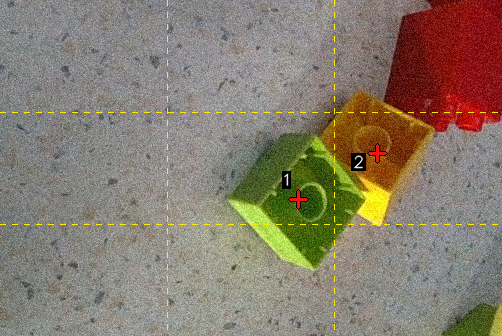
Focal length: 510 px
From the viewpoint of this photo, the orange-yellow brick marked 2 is 184 mm away.
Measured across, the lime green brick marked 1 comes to 36 mm.
